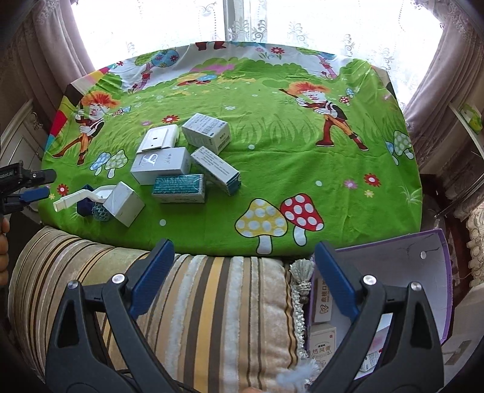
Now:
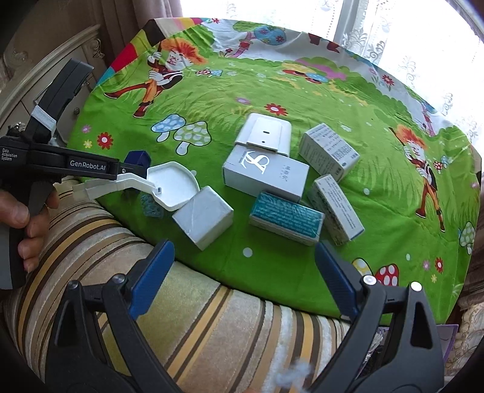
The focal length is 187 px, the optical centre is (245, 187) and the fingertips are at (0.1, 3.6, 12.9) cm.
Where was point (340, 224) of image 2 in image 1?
[215, 175]
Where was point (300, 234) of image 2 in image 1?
[186, 194]
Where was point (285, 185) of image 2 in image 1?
[169, 166]
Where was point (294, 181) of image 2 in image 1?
[175, 161]
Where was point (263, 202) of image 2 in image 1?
[158, 183]
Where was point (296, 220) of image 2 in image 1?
[181, 185]
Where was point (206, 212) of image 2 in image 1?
[119, 197]
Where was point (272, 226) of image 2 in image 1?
[168, 196]
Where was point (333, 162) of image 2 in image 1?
[205, 137]
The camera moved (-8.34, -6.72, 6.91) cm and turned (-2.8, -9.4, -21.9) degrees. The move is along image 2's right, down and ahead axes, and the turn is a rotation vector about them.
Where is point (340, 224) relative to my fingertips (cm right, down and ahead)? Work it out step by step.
In image 1: (215, 175)
Lens distortion: too large to triangulate
Estimated depth ≈ 16.3 cm
Right of the camera ≈ 9.4 cm
Down from the camera ≈ 3.6 cm
Offset = (right, down, depth) − fingertips = (9.4, 3.6, 16.3) − (0.1, 3.6, 12.9) = (9.3, 0.0, 3.4) cm
Would the fingertips close on that exact spot? no
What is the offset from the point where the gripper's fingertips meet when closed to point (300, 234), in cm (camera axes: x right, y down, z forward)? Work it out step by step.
In image 1: (186, 194)
Lens distortion: too large to triangulate
Estimated depth ≈ 16.5 cm
Right of the camera ≈ 5.2 cm
Down from the camera ≈ 4.4 cm
Offset = (right, down, depth) − fingertips = (5.2, 4.4, 16.5) − (0.1, 3.6, 12.9) = (5.1, 0.8, 3.6) cm
Would the fingertips close on that exact spot? no
